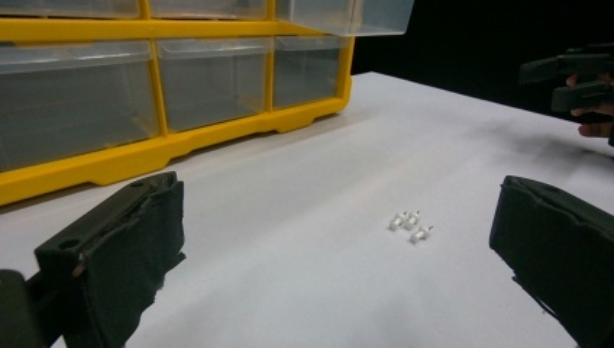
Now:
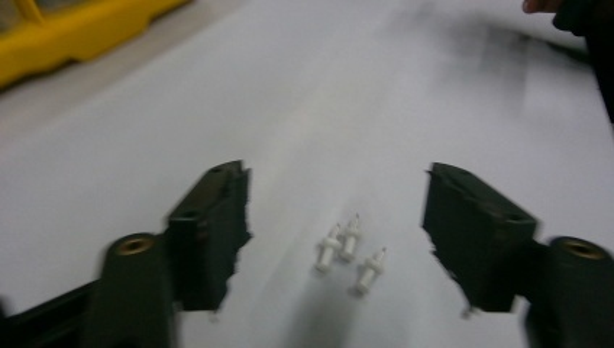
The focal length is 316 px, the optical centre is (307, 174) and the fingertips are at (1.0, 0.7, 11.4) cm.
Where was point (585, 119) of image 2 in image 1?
out of view
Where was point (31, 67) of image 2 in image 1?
[260, 129]
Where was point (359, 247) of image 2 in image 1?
[418, 223]
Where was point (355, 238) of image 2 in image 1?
[415, 218]
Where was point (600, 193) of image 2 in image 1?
out of view
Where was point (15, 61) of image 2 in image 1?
[255, 125]
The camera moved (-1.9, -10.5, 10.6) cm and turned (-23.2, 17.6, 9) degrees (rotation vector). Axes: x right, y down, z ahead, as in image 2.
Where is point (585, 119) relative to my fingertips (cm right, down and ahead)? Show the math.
Match in image 1: out of view, so can't triangulate
Depth ≈ 24.5 cm
Right of the camera ≈ 21.9 cm
Down from the camera ≈ -4.3 cm
Offset = (right, down, depth) − fingertips = (21.9, -4.3, 24.5) − (1.0, 0.7, 11.4) = (20.9, -5.0, 13.1) cm
Is that point where the fingertips would close? no
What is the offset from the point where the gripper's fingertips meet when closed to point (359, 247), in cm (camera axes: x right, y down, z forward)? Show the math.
Match in image 1: (418, 223)
Lens distortion: small
Without the rotation = (418, 223) rotated by (23.2, -17.6, -9) degrees = (313, 83)
Disparity in y = 83 − 247 = -164 px
Pixels from centre = 83 − 174 = -91 px
Depth = (focal length × move down − pixels from centre × move ahead) ÷ disparity = (316 × (-10.5) − (-91) × 10.6) ÷ (-164) = (-3318 − (-964.6)) ÷ (-164) = -2353.4 ÷ (-164) = 14.4 cm
Right of the camera = (x − centre x) × depth ÷ focal length = (359 − 307) × 14.4 ÷ 316 = 2.4 cm
Down from the camera = (y − centre y) × depth ÷ focal length = (247 − 174) × 14.4 ÷ 316 = 3.3 cm
Offset = (right, down, depth) − fingertips = (2.4, 3.3, 14.4) − (1.0, 0.7, 11.4) = (1.4, 2.6, 3.0) cm
Is that point where the fingertips would close? no
